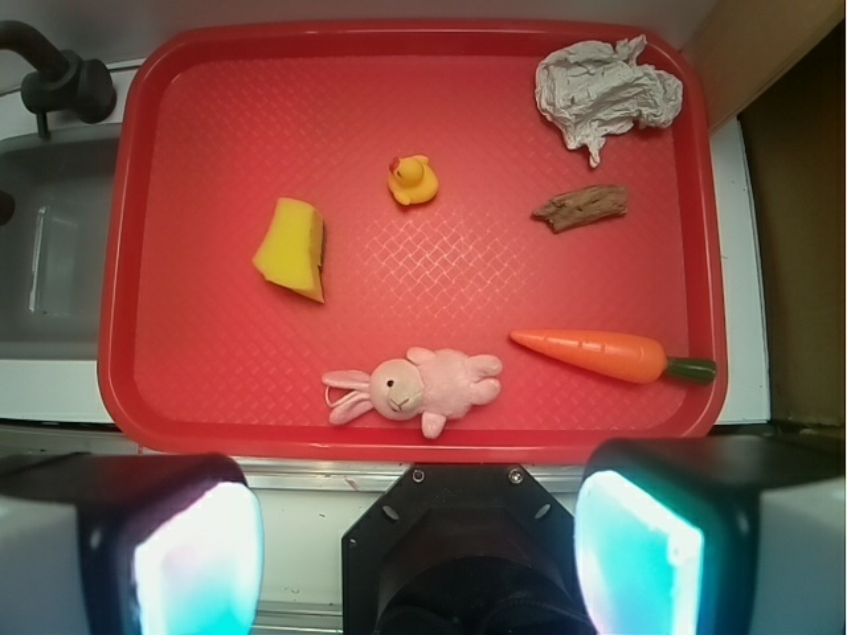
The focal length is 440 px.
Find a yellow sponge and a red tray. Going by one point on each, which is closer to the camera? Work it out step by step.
Yellow sponge: pixel (293, 248), depth ≈ 26.7 cm
Red tray: pixel (399, 106), depth ≈ 30.4 cm
Depths: 26.7 < 30.4
Closer to the camera: yellow sponge
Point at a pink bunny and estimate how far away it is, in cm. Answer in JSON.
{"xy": [420, 386], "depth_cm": 25.7}
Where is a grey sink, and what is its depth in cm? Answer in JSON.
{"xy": [45, 265], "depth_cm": 30.2}
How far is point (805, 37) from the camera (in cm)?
19.0
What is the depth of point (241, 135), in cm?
30.6
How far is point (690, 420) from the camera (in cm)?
26.9
